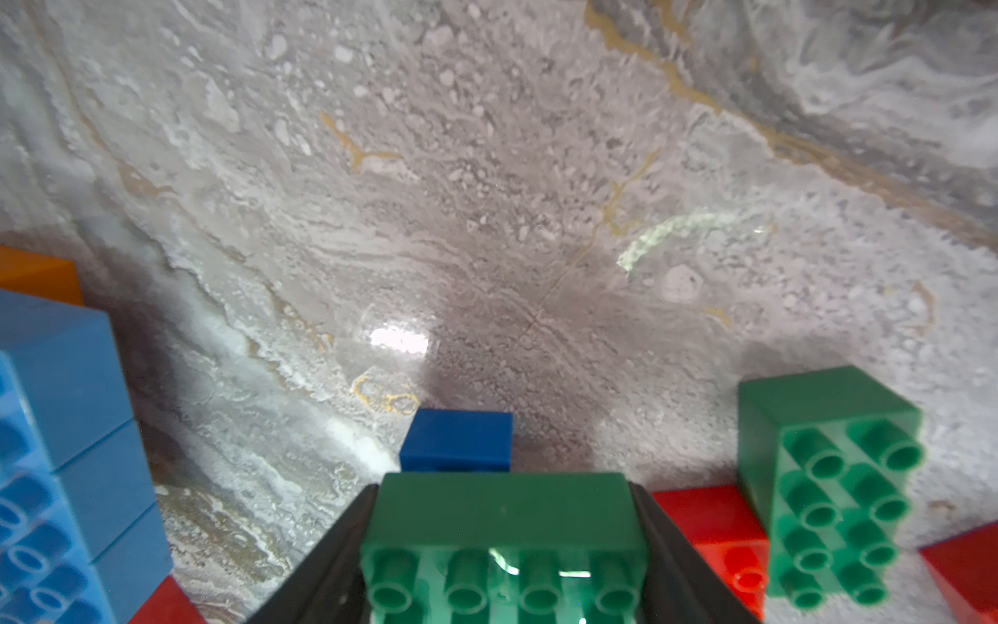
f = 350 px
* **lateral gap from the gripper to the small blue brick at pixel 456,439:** left 1.4 centimeters
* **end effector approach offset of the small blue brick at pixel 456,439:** 1.4 centimeters
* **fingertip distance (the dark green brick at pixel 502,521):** 1.6 centimeters
